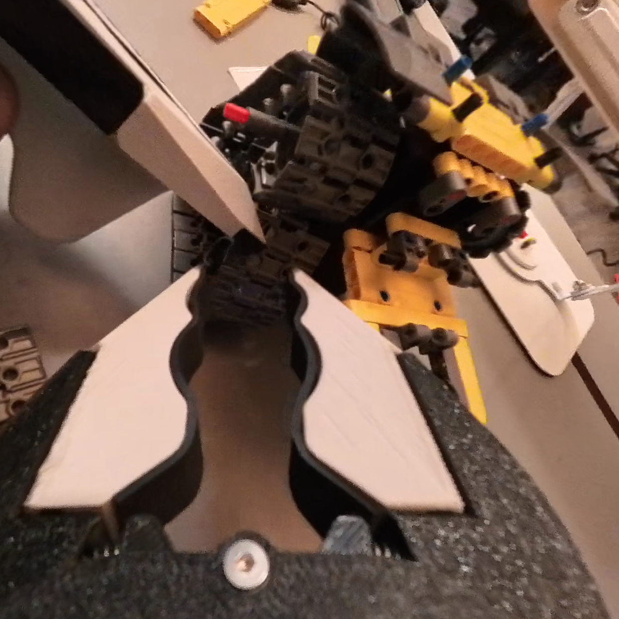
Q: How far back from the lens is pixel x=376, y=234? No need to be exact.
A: approximately 16 centimetres
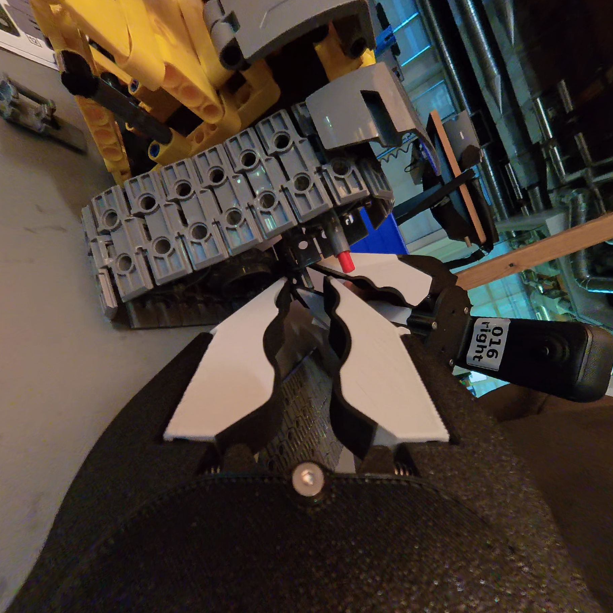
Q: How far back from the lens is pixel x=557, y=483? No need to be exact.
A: approximately 21 centimetres
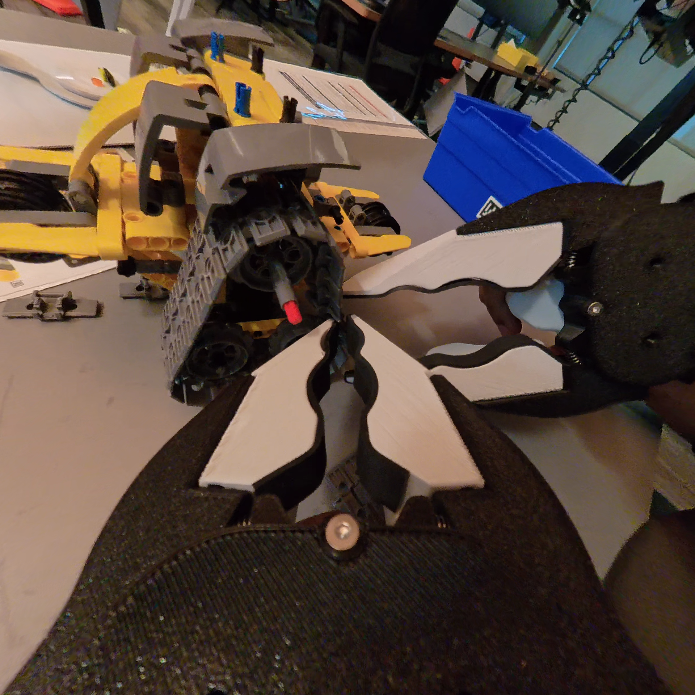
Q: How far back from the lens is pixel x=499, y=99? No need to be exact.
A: approximately 381 centimetres
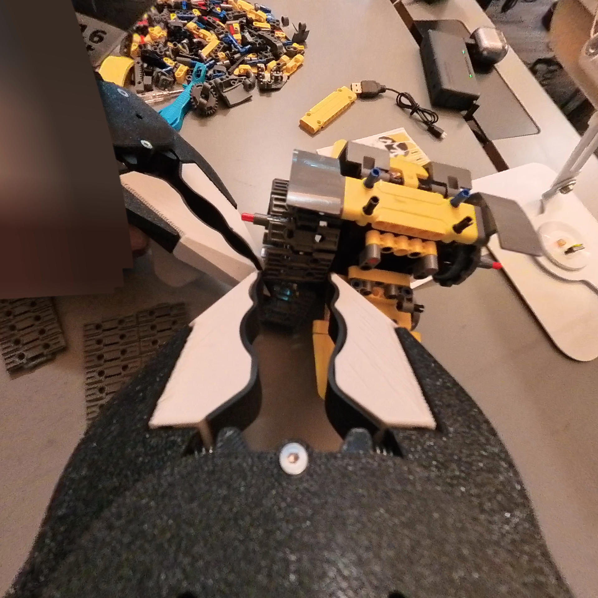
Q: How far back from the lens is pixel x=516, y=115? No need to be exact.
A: approximately 37 centimetres
